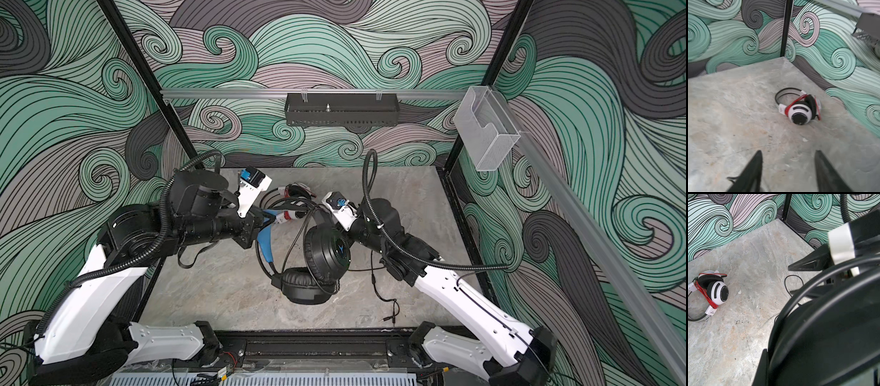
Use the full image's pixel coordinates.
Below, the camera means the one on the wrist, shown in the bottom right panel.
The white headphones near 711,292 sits 39.5 cm from the camera.
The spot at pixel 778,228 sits 78.4 cm from the camera.
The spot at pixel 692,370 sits 35.0 cm from the camera.
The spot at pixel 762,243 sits 69.0 cm from the camera.
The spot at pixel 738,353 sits 41.2 cm from the camera.
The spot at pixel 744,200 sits 57.5 cm from the camera.
